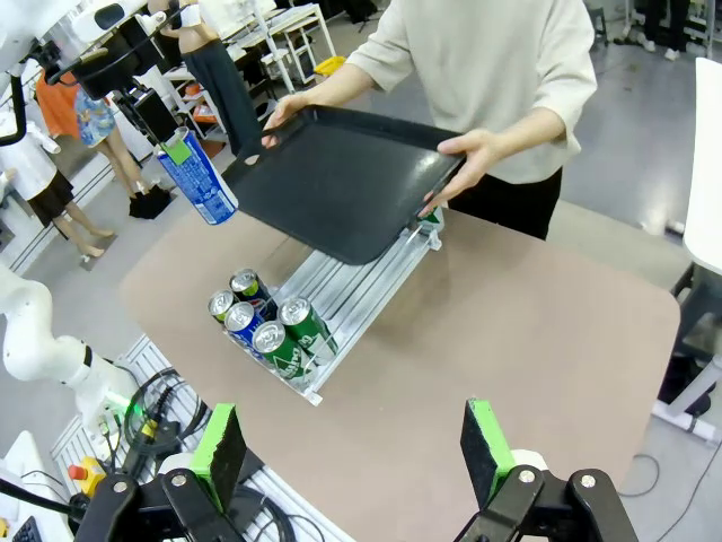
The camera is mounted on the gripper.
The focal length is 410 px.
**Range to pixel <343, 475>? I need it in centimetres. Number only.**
55.2

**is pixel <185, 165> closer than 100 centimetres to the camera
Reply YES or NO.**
YES

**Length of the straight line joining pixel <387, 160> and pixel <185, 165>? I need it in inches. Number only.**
12.4

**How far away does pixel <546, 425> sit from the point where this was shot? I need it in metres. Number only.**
0.514

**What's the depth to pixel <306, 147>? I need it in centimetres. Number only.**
71.8

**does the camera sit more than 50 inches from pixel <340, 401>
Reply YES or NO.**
NO

